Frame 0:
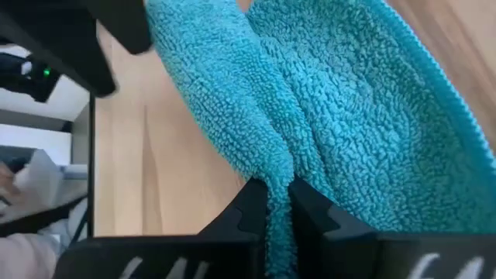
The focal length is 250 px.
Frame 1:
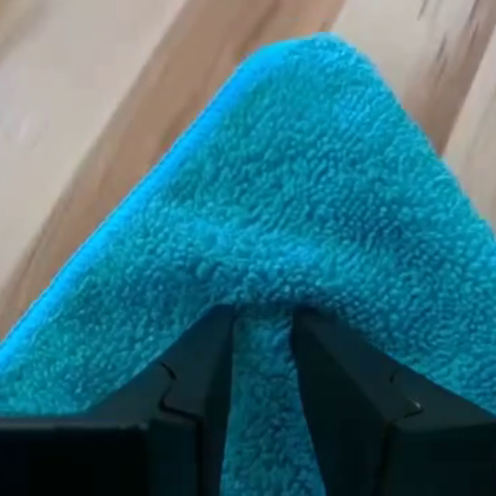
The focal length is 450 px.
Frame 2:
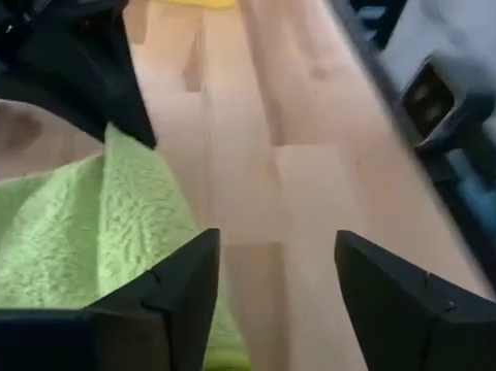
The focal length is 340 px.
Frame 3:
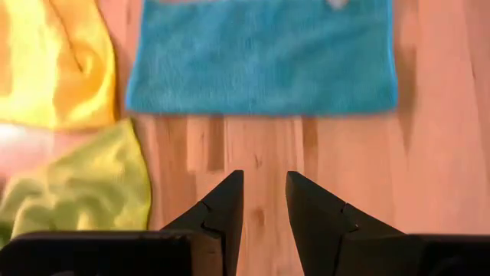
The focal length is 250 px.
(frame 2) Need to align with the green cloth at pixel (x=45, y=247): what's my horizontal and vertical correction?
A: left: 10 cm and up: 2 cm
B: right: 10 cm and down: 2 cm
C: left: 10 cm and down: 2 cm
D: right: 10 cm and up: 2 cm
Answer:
C
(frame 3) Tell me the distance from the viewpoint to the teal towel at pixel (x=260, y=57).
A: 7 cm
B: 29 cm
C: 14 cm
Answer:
B
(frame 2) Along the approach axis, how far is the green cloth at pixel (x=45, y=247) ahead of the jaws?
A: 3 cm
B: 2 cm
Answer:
A
